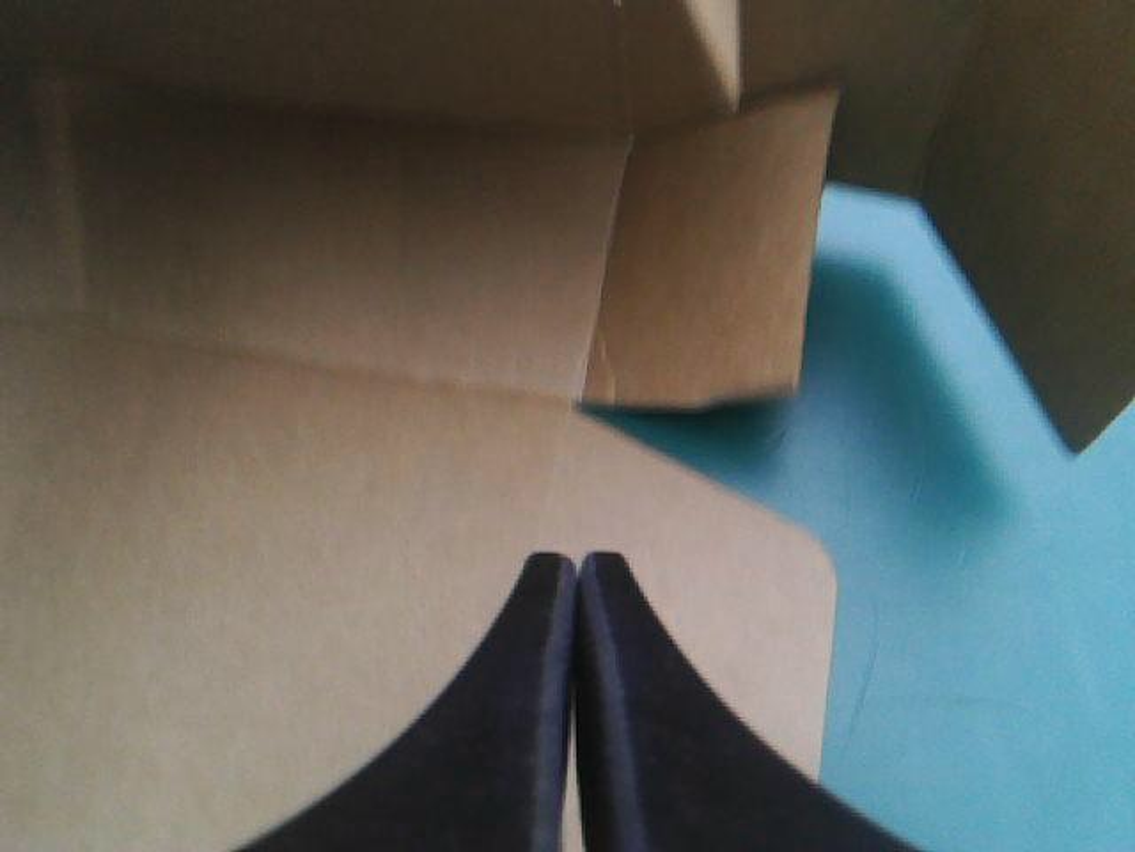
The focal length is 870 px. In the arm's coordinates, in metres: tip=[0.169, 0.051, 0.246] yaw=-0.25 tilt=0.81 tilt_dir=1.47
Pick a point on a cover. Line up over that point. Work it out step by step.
Cover: at (710, 586)
Going straight down, the gripper lands at: (644, 713)
Offset right in the image ≈ 0.021 m
Offset up in the image ≈ 0.037 m
Image right, in the arm's axes = (cos(yaw), sin(yaw)) = (cos(-0.25), sin(-0.25)) = (0.969, -0.247)
Image up, in the arm's axes = (-sin(yaw), cos(yaw)) = (0.247, 0.969)
Move = offset right × image right + offset up × image up = 0.021 × (0.969, -0.247) + 0.037 × (0.247, 0.969) = (0.029, 0.031) m
Target = tip + move = (0.169, 0.051) + (0.029, 0.031) = (0.198, 0.082) m
Distance to move = √(0.029² + 0.031²) = 0.042 m
Already lined up (within 0.02 m)? 0.042 ≥ 0.02, so no
